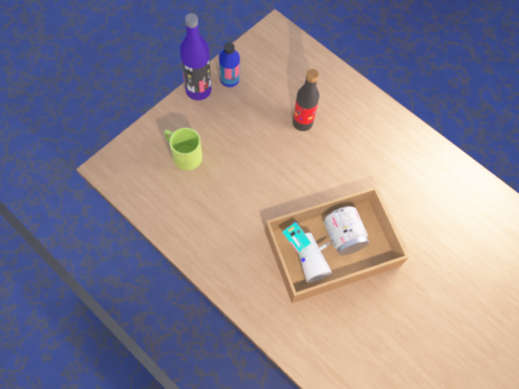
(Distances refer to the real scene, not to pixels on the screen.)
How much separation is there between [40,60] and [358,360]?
6.549 feet

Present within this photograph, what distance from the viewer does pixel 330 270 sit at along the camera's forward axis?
4.671 ft

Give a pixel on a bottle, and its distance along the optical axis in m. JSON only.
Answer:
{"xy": [229, 66], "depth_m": 1.597}

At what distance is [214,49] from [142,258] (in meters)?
1.040

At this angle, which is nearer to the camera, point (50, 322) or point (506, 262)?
point (506, 262)

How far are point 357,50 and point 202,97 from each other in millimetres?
1273

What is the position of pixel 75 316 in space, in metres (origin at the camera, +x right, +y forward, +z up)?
(-0.682, 2.144, -0.451)

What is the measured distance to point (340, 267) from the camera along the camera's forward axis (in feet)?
4.836

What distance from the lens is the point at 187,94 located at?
1.662m

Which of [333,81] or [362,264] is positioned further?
[333,81]

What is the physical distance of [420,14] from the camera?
280.1 centimetres

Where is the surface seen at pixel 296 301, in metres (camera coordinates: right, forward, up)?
(0.091, 1.427, -0.263)

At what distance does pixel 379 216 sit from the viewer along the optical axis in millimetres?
1509

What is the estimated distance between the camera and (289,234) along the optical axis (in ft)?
4.641

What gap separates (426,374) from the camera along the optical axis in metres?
1.377

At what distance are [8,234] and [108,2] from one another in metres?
1.211

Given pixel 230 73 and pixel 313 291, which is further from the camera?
pixel 230 73

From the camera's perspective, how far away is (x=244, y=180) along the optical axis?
5.145ft
